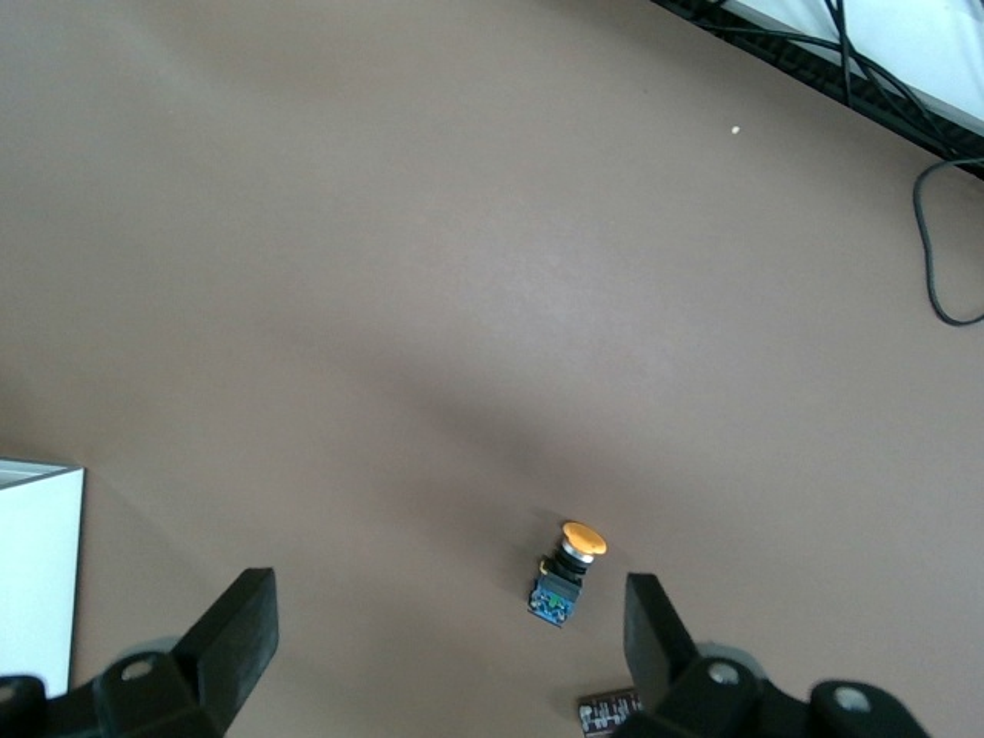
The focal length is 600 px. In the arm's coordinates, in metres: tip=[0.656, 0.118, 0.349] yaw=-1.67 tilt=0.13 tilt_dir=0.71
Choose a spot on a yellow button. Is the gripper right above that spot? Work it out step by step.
Yellow button: pixel (581, 538)
Where the gripper would land: (518, 430)
Offset right in the picture ≈ 0.052 m
Offset up in the picture ≈ -0.086 m
Picture right, in the arm's axes = (cos(yaw), sin(yaw)) = (cos(-1.67), sin(-1.67)) = (-0.099, -0.995)
Picture up, in the arm's axes = (-sin(yaw), cos(yaw)) = (0.995, -0.099)
Move = offset right * picture right + offset up * picture up = 0.052 * (-0.099, -0.995) + (-0.086) * (0.995, -0.099) = (-0.091, -0.043) m
New position = tip + move = (0.656, 0.118) + (-0.091, -0.043) = (0.565, 0.075) m
Length of the move = sqrt((-0.091)^2 + (-0.043)^2) = 0.101 m
Lined up (within 0.02 m)? 0.101 >= 0.02, so no
